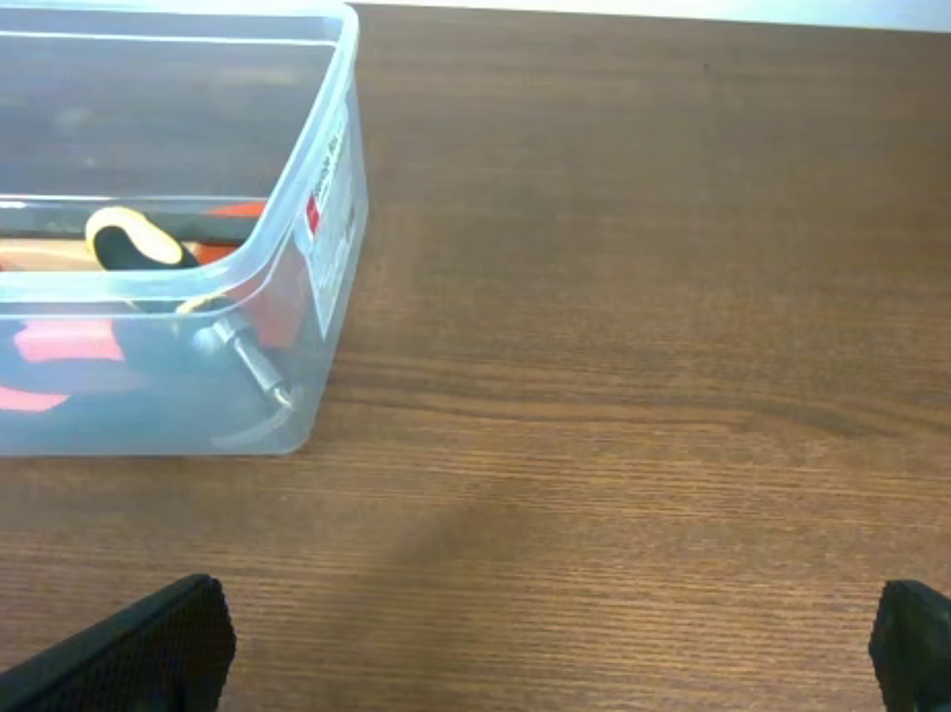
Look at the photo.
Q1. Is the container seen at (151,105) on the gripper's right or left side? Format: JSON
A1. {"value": "left"}

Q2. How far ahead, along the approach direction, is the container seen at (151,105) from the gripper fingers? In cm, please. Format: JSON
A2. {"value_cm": 26.1}

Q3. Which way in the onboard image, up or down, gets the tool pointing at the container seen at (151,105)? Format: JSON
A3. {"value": "up"}

